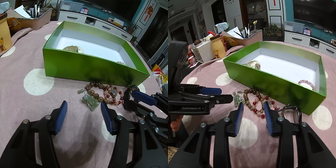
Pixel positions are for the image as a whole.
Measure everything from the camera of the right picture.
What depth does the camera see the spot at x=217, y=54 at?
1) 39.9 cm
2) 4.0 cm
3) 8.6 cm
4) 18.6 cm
1) 39.9 cm
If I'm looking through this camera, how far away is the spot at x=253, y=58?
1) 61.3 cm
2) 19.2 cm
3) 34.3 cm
3) 34.3 cm
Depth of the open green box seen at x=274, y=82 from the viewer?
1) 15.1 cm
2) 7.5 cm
1) 15.1 cm
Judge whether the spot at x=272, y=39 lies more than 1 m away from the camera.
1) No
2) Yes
2) Yes
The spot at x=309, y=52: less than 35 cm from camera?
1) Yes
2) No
1) Yes
